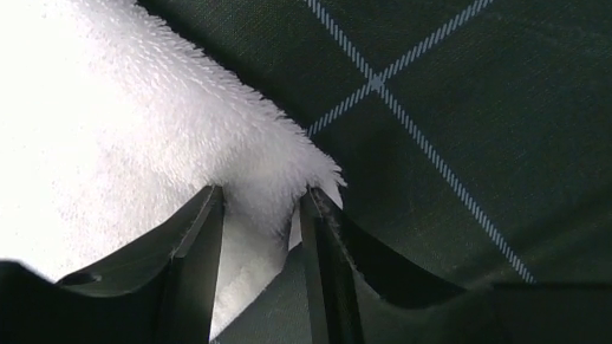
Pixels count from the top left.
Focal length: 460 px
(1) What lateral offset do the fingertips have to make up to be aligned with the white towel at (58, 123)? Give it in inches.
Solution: left: 2.5 inches
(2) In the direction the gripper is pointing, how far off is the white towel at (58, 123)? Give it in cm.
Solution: about 1.7 centimeters
